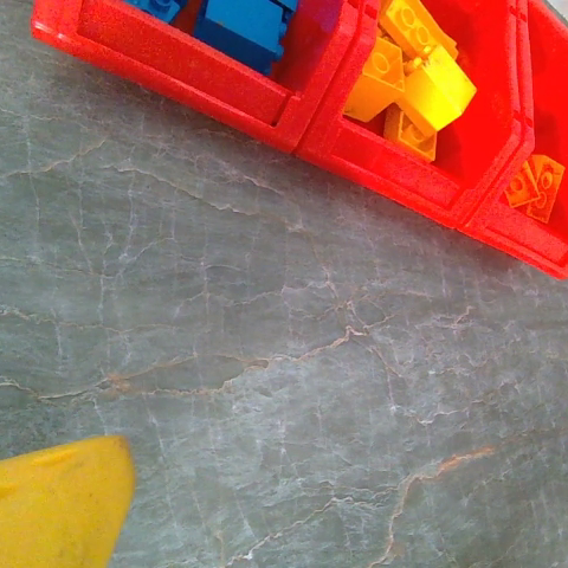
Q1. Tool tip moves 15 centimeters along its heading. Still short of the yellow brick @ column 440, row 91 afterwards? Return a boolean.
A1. true

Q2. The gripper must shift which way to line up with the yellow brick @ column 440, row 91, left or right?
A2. right

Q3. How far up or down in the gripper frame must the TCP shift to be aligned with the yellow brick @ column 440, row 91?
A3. up by 5.5 centimeters

